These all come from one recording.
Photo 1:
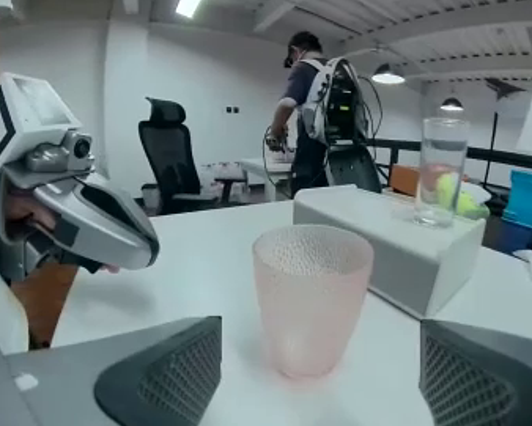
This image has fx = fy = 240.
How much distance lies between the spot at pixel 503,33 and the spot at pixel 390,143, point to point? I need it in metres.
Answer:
3.33m.
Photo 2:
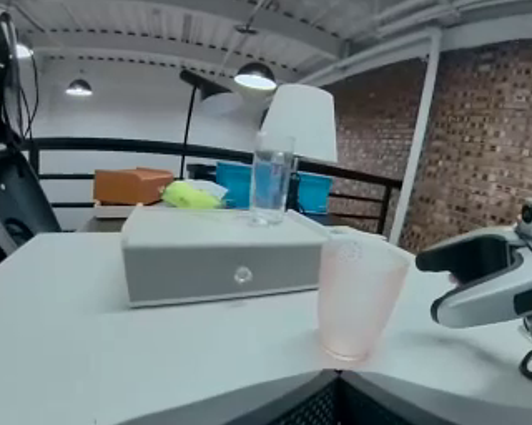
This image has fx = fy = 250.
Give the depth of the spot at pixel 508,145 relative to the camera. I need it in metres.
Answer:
1.32m.
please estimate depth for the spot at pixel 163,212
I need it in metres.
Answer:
0.36m.
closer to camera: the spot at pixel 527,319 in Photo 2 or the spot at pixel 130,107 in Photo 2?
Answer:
The spot at pixel 527,319 in Photo 2.
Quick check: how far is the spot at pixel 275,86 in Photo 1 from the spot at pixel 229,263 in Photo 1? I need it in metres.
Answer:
4.19m.
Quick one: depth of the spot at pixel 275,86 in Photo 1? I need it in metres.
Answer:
3.86m.
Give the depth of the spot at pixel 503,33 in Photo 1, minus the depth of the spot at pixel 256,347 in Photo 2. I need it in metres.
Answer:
1.75m.
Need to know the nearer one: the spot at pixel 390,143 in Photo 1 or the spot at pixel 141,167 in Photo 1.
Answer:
The spot at pixel 390,143 in Photo 1.
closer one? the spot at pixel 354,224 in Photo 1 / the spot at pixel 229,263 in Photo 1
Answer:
The spot at pixel 354,224 in Photo 1.
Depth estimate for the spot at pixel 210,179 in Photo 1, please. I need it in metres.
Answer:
3.60m.
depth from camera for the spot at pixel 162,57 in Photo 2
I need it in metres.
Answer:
4.64m.
